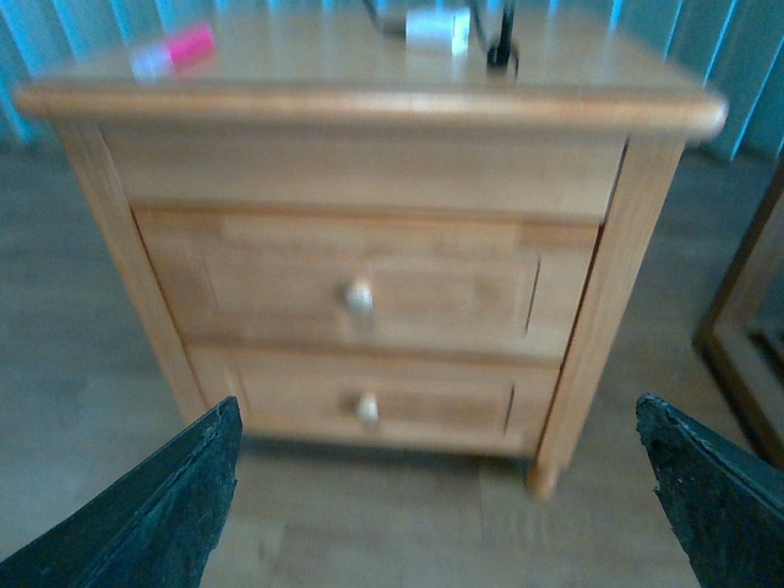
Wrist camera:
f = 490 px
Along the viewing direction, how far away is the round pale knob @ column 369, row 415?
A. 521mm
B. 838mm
A

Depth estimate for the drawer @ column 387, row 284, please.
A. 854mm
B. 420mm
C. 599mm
B

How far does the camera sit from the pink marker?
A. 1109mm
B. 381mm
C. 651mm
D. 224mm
B

